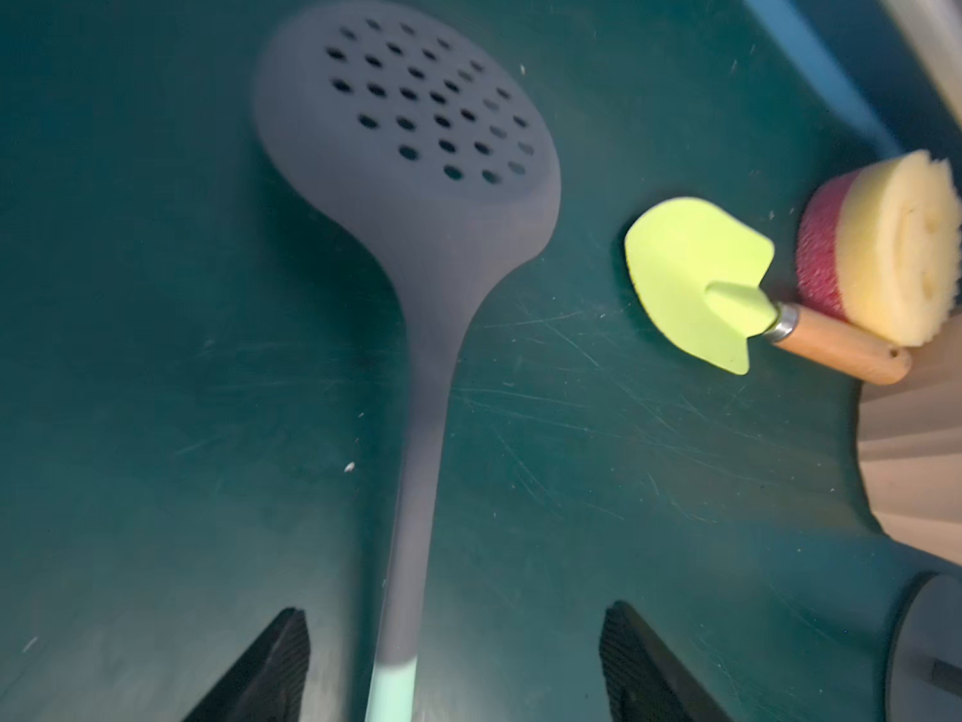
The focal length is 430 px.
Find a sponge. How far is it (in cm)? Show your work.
Position in the image: (878, 253)
Endpoints: (873, 332), (885, 161)
Size in the image = sqrt((885 - 873)^2 + (332 - 161)^2) = 171 px
Real size ≈ 9.1 cm
Depth = focal length * real size / size in the image = 430 * 9.1 / 171 = 22.9 cm
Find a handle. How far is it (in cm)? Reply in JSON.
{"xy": [805, 333], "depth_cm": 22.8}
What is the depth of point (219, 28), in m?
0.143
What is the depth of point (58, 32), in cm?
12.7
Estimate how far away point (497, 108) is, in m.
0.143
